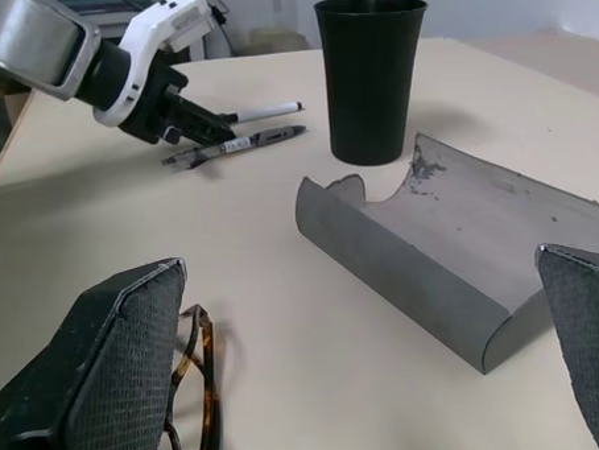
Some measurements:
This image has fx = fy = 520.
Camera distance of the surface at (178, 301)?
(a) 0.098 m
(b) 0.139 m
a
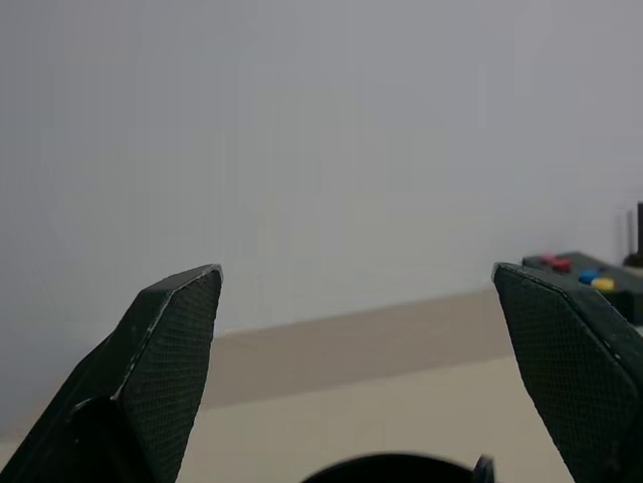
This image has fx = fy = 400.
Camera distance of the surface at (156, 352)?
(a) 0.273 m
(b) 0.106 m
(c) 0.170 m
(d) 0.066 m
d
